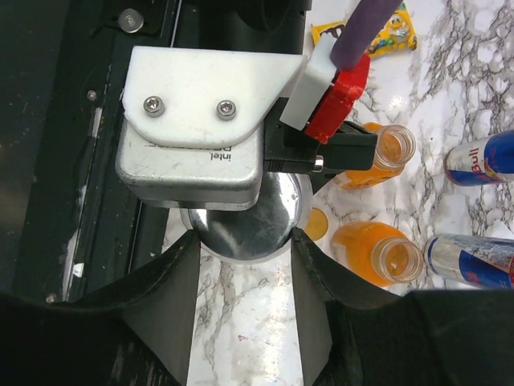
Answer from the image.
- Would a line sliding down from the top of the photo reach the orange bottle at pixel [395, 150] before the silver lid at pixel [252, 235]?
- Yes
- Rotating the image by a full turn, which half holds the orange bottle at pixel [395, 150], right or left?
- Right
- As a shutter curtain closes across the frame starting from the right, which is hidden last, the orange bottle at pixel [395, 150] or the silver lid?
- The silver lid
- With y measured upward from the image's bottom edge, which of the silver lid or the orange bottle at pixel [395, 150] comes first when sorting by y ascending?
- The silver lid
